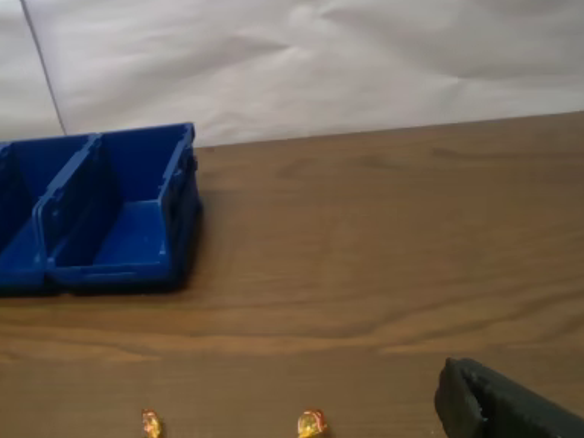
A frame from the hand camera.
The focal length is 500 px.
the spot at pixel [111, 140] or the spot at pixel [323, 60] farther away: The spot at pixel [323, 60].
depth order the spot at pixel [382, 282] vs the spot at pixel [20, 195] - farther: The spot at pixel [20, 195].
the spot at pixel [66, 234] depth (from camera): 377 millimeters.
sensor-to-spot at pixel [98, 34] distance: 524 millimeters.
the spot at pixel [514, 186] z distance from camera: 490 millimeters.
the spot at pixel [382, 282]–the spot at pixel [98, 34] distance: 403 millimeters.
